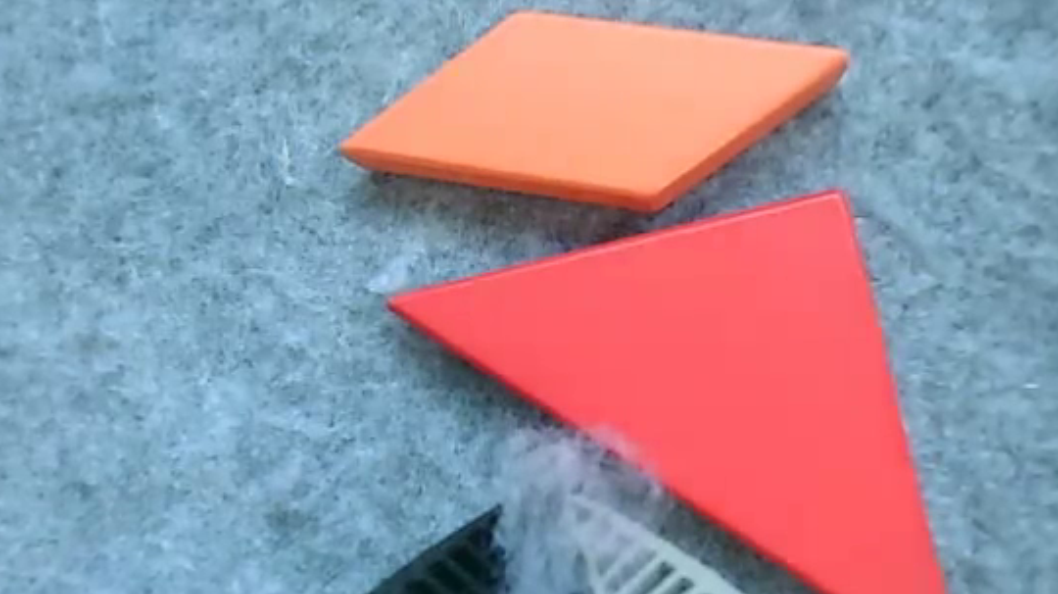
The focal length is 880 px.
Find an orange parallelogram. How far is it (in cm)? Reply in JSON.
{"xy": [590, 100], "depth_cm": 12.6}
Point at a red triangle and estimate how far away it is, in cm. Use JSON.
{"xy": [727, 377], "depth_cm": 12.1}
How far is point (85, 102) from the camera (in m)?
0.148
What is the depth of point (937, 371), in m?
0.126
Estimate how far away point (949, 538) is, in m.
0.124
